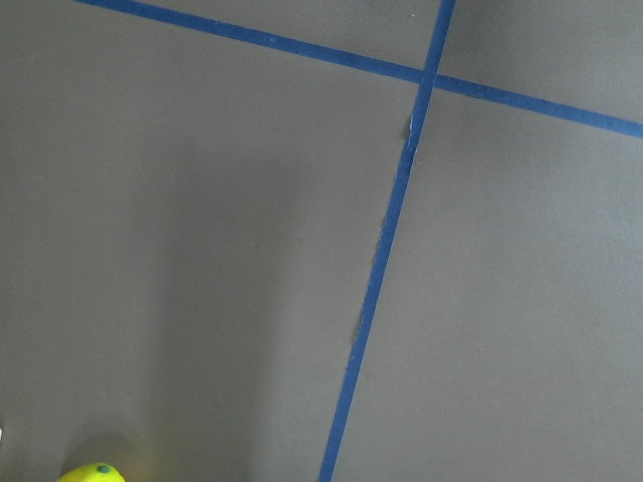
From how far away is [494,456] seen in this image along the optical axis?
35.3 cm

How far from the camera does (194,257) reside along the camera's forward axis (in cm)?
35.0

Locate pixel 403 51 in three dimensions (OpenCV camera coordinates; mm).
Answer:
(59, -137, 339)

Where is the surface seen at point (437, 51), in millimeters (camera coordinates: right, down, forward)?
(84, -137, 339)

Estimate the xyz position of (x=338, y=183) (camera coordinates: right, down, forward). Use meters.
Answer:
(0.011, -0.042, 0.345)

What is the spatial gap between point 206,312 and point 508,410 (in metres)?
0.240

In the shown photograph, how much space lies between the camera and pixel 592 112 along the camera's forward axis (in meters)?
0.339

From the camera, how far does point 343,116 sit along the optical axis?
0.342 m

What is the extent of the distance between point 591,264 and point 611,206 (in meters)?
0.045

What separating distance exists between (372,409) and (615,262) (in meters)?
0.212

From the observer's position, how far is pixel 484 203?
0.344 metres

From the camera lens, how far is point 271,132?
344 mm

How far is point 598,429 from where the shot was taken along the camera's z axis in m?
0.350

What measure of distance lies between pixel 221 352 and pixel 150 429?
8.2cm

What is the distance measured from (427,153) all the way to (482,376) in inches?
6.79

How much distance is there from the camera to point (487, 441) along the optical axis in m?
0.352

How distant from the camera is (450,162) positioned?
0.343m

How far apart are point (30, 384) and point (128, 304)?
3.92 inches
